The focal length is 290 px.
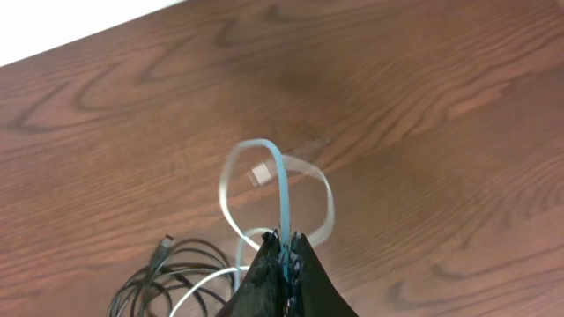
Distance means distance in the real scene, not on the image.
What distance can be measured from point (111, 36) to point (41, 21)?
0.086m

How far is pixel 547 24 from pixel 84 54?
0.765 m

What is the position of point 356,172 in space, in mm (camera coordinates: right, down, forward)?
(115, 22, 428)

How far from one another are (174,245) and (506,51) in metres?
0.606

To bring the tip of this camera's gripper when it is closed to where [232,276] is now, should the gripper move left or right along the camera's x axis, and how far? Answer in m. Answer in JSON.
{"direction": "left", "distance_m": 0.066}

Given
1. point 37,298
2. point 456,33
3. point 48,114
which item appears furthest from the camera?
point 456,33

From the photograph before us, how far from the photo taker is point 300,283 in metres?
0.065

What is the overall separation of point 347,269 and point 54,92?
0.518 metres

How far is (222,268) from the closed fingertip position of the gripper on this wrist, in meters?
0.338

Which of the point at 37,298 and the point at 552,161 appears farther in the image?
the point at 552,161

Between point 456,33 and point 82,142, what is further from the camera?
point 456,33

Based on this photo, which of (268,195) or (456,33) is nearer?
(268,195)

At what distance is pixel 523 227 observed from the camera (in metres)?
0.418

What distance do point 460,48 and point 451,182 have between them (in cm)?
22.4

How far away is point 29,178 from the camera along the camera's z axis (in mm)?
417

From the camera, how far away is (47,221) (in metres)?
0.407

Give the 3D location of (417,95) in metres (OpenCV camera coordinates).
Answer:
(0.218, -0.098, 0.451)

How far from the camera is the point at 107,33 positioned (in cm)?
45.9

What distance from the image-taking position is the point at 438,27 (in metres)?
0.473

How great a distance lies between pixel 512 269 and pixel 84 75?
27.82 inches

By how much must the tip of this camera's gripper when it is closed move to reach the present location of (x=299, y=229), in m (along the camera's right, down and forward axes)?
(0.029, 0.069, 0.317)

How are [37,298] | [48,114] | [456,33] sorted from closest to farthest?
[37,298] < [48,114] < [456,33]

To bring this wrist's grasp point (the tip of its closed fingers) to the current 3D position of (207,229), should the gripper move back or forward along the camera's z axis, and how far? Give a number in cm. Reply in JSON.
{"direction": "forward", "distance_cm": 31.5}

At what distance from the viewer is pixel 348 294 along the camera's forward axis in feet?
1.302

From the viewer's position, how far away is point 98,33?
0.459 m

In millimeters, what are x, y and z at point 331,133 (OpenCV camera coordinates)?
(80, -36, 438)

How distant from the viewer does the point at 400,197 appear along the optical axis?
1.386ft
